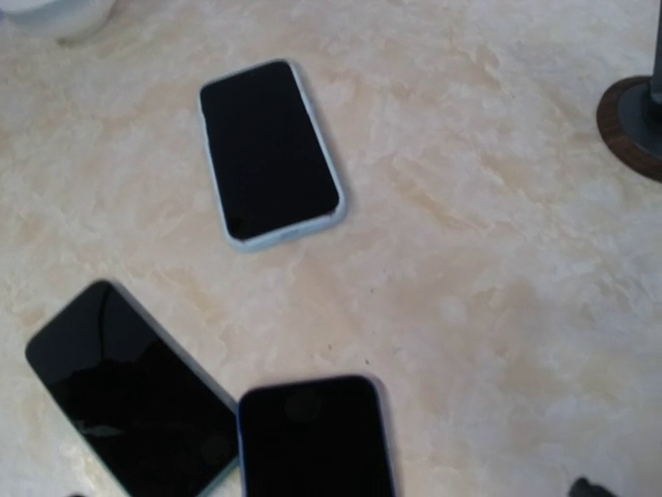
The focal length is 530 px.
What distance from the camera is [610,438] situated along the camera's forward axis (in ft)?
0.77

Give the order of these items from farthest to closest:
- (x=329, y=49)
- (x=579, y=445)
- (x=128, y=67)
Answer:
(x=128, y=67) → (x=329, y=49) → (x=579, y=445)

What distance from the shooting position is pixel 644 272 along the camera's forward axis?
27.2cm

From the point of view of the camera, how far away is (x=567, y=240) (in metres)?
0.29

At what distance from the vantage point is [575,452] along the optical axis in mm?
234

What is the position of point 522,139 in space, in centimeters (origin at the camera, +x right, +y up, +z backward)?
(12.8, 7.1, -32.7)

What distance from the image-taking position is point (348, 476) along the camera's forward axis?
237 mm

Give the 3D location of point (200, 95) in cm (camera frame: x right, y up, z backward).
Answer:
(-9.2, 11.2, -37.3)

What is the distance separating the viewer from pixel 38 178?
0.37 metres

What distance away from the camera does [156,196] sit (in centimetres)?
34.6

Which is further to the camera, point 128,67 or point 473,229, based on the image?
point 128,67

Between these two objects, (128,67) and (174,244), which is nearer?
(174,244)

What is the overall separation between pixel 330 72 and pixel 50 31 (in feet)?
0.86

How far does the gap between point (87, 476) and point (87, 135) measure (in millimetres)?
255

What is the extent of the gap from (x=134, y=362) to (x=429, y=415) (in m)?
0.16

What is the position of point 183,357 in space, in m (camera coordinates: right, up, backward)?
(-0.080, -0.061, -0.287)

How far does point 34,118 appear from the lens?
1.349ft

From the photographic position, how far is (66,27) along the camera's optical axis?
0.42m

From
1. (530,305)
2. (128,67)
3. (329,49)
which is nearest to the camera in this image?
(530,305)

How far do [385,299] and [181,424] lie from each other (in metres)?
0.13

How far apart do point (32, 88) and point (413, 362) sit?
40.9cm

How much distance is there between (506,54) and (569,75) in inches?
1.92
